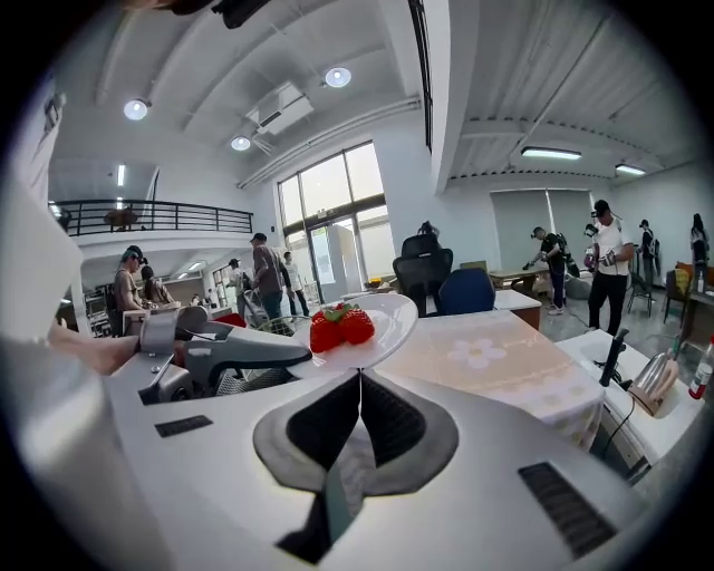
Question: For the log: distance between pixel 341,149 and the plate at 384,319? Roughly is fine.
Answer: 5.6 m

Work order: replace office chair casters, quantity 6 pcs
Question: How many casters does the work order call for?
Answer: 6 pcs

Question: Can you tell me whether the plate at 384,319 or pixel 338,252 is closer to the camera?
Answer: the plate at 384,319

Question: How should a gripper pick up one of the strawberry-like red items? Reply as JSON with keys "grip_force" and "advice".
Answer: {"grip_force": "low", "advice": "Close slowly around the sides and stop at light contact so it doesn't get squashed."}

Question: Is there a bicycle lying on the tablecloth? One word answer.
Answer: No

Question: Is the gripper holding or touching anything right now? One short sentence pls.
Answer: The jaws look closed and empty, with nothing held between them.

